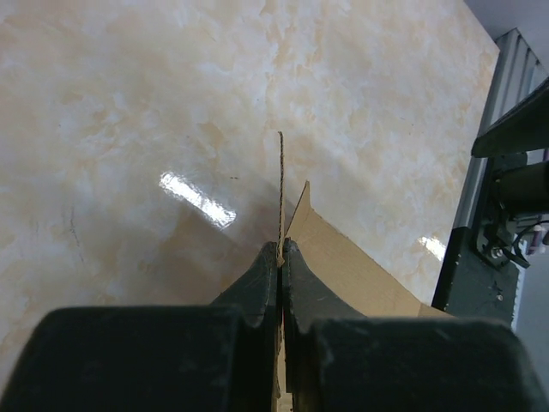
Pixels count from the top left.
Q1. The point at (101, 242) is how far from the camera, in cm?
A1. 20.4 centimeters

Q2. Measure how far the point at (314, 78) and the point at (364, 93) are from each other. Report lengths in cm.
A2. 6.2 centimeters

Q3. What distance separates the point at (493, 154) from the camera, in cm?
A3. 20.2 centimeters

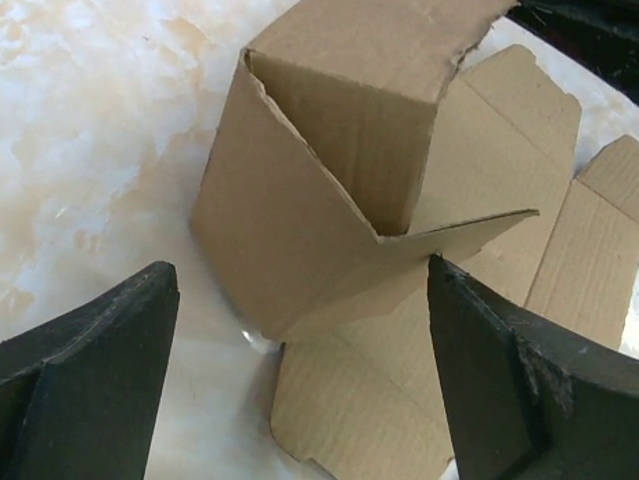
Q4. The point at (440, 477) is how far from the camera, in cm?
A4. 20.9 centimeters

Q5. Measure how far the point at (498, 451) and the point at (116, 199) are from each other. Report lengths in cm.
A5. 15.1 centimeters

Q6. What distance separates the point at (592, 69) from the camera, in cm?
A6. 14.4 centimeters

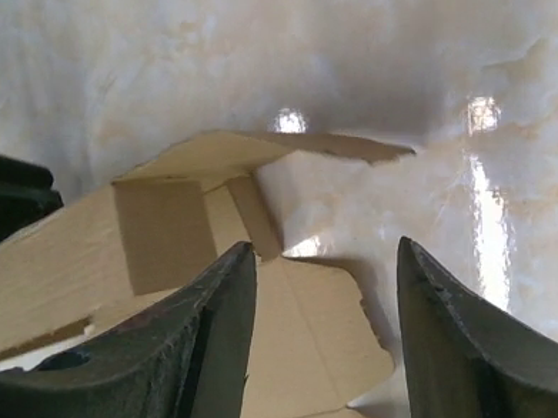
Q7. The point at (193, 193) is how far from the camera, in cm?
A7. 26.3 centimeters

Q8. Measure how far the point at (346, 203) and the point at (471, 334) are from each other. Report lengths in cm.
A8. 20.0 centimeters

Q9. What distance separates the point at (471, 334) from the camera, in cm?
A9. 8.4 centimeters

